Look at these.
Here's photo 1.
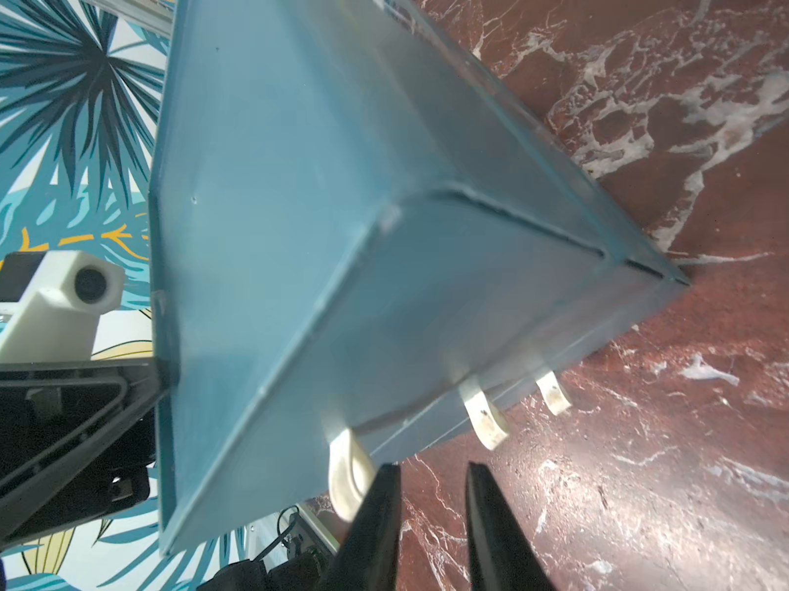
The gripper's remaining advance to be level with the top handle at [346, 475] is 0.2 inches.
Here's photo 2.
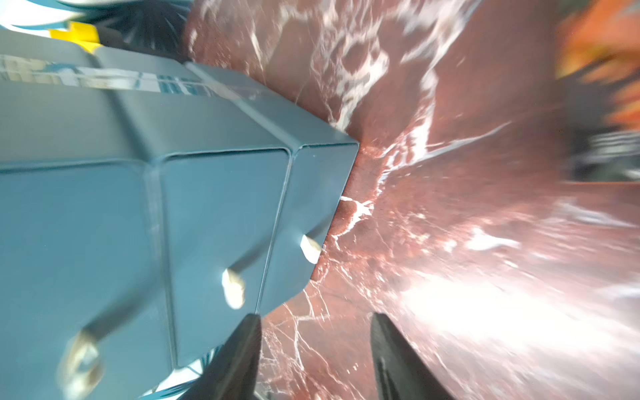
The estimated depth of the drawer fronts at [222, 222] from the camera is 5.1 inches.
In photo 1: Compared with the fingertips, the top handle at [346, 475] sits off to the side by 1.0 inches left.
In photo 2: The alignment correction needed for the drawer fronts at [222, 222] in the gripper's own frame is 2.1 inches left and 0.7 inches up.
